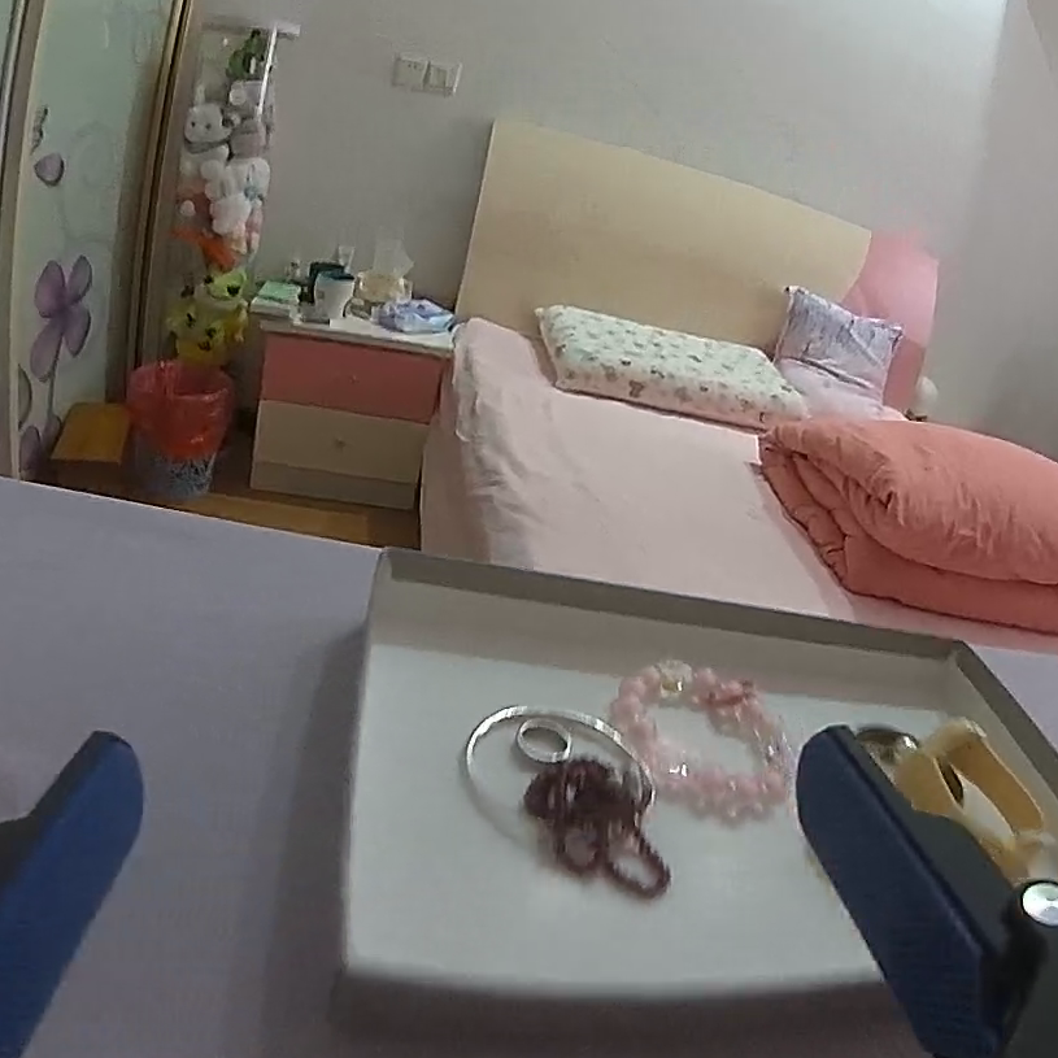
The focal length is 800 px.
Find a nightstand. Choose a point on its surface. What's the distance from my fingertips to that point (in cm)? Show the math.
Where the fingertips would meet: at (471, 728), depth: about 13.1 cm
Nightstand: at (348, 396), depth: about 190.7 cm
Ahead = object depth - fingertip depth = 190.7 - 13.1 = 177.6 cm
Right of the fingertips: about -30.0 cm
Down from the fingertips: about -33.5 cm
Distance = sqrt(ahead^2 + right^2 + down^2) = sqrt(177.6^2 + (-30.0)^2 + (-33.5)^2) = 183.2 cm
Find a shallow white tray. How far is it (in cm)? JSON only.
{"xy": [457, 906], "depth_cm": 22.5}
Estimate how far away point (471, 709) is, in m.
0.312
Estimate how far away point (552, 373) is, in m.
1.863
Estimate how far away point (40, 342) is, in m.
1.445
